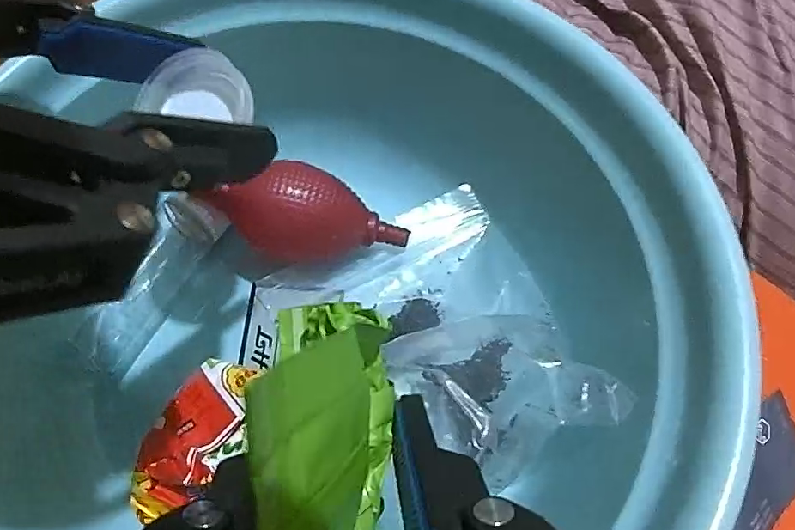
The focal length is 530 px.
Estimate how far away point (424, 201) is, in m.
0.224
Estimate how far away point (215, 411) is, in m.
0.154
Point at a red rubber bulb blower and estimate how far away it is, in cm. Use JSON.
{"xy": [305, 214], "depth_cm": 19.6}
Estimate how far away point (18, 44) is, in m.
0.117
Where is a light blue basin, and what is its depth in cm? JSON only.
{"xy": [656, 161], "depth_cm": 13.9}
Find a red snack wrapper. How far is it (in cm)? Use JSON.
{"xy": [184, 437], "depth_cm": 15.3}
